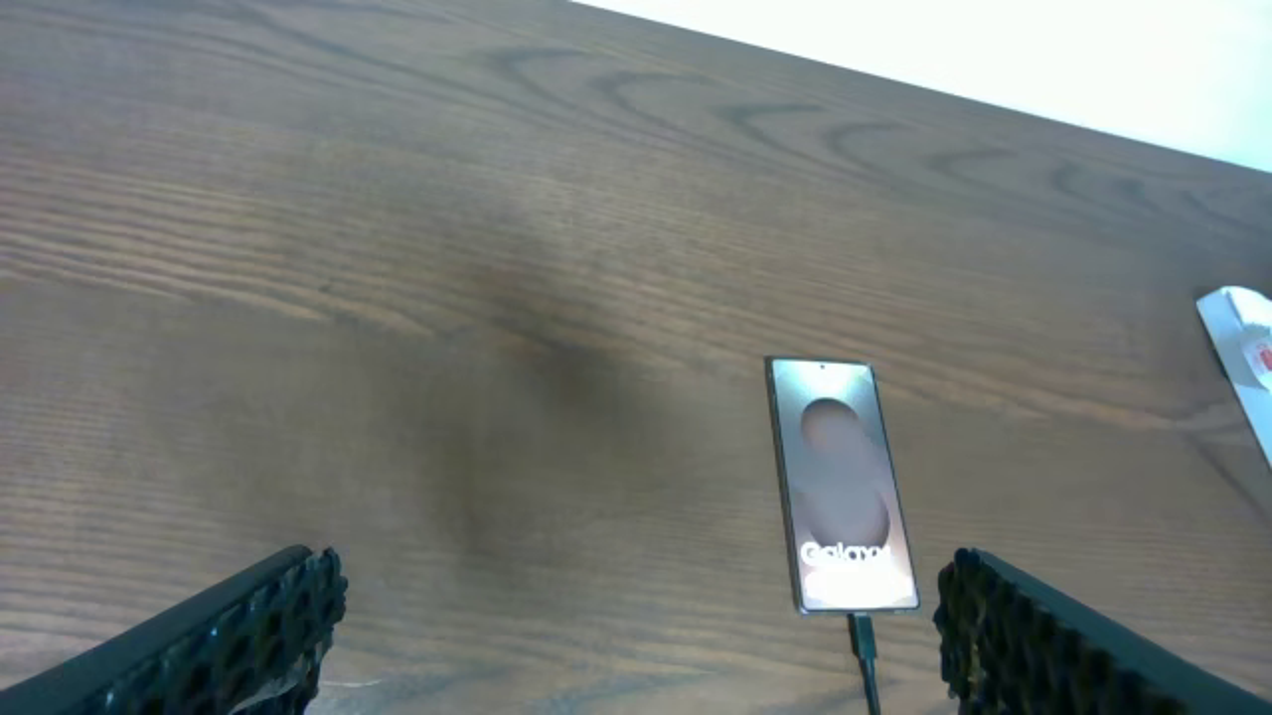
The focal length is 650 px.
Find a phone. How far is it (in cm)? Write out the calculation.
Position in the image: (841, 497)
Opposite edges: (825, 360), (858, 610)
Apparent span = √((858 - 825)² + (610 - 360)²) = 252 px
True span ≈ 16.0 cm
Distance = focal length · true span / apparent span = 650 · 16.0 / 252 = 41.3 cm
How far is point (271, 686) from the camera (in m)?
0.084
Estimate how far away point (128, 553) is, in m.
0.305
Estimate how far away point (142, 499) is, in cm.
31.6
